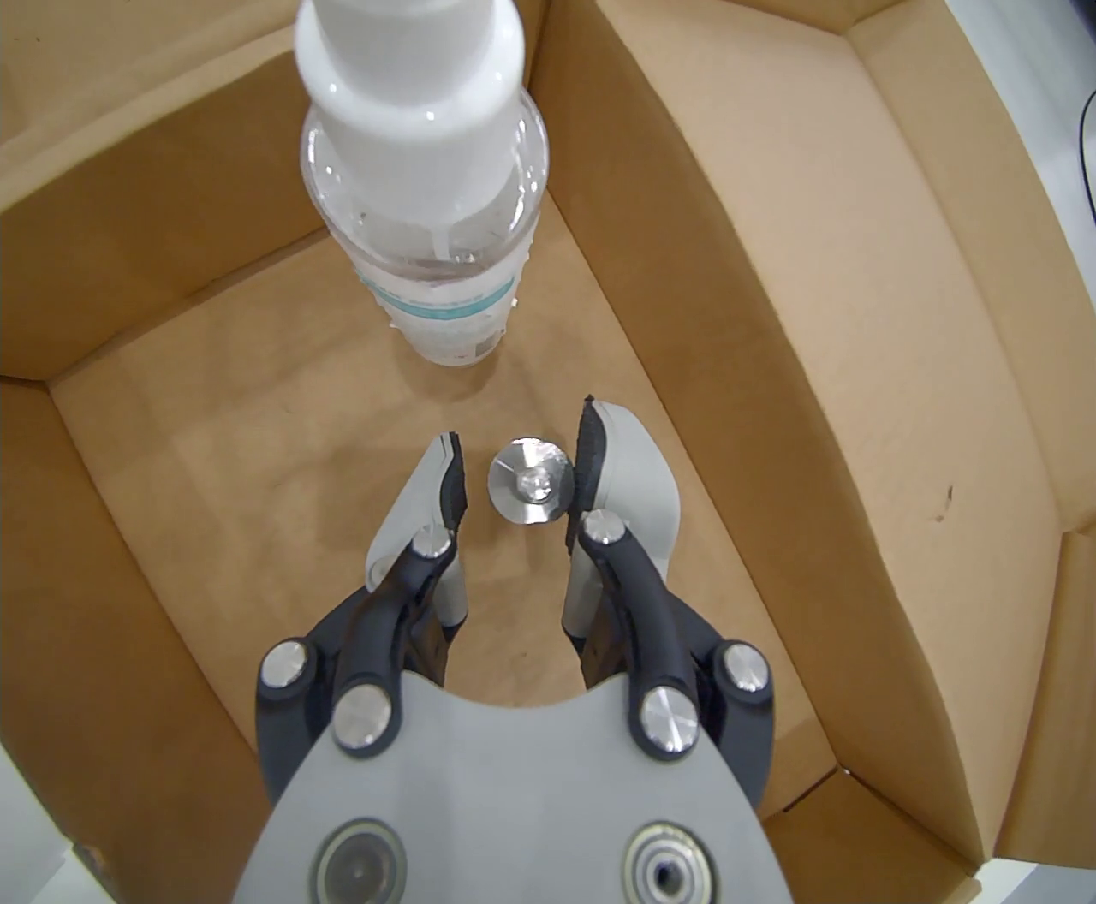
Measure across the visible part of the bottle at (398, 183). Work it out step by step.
Physical size: about 3.9 cm
Edge pixels: (305, 183), (545, 183)
Size in pixels = 545 - 305 = 240 px
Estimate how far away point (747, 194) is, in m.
0.105
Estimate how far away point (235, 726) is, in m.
0.143
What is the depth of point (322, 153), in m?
0.060
